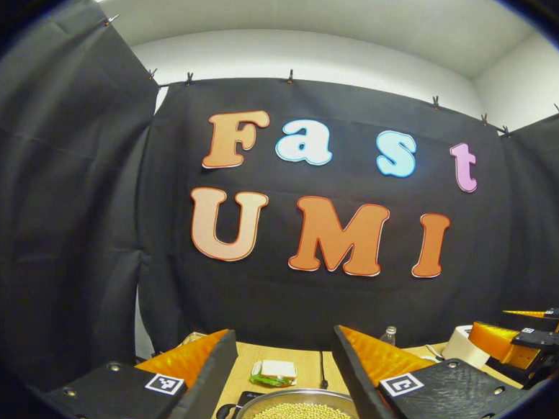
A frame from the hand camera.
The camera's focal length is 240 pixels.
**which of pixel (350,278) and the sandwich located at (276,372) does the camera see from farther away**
Pixel (350,278).

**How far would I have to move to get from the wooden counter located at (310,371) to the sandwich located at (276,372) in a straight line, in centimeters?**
14.7 centimeters.

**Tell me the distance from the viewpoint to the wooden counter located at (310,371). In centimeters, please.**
59.0 centimeters.

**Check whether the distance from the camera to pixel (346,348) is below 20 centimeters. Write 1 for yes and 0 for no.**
1

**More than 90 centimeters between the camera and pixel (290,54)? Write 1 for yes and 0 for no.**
1

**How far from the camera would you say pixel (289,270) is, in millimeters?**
860 millimeters.

